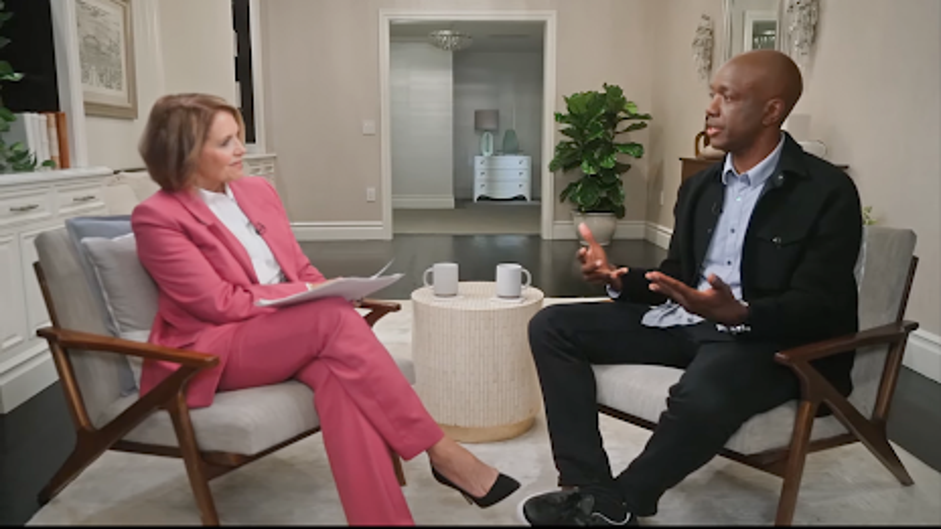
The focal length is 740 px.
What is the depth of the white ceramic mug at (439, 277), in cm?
241.2
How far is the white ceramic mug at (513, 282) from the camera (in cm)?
239.5
